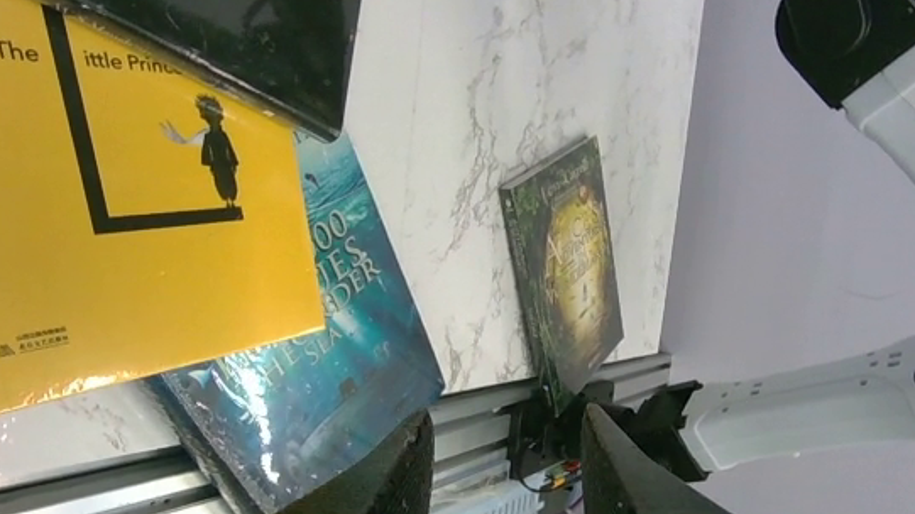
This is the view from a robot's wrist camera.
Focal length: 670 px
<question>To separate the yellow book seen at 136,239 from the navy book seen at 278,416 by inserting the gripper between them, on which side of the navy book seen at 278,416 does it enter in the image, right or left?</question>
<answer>left</answer>
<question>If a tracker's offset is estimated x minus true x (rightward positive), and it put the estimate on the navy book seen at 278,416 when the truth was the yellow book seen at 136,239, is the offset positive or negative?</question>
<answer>positive</answer>
